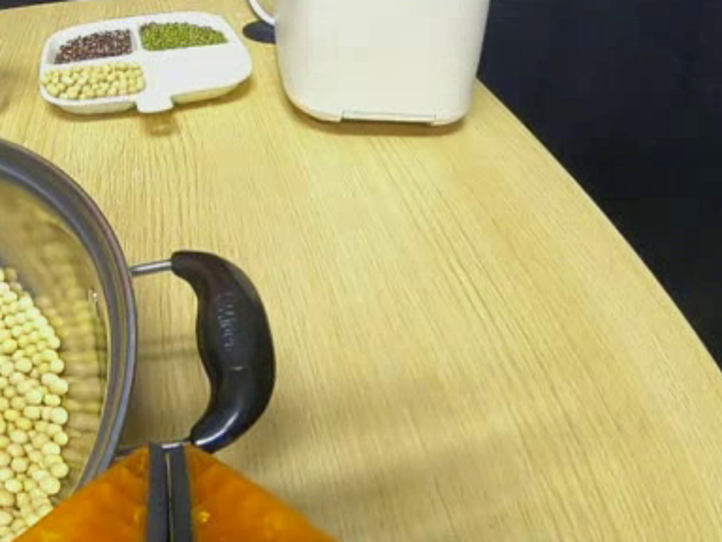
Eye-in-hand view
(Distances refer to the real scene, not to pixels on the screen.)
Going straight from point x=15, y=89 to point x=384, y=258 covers 12.0 inches.
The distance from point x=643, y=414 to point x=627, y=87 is 23.2 inches.
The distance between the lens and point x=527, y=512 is 8.2 inches.
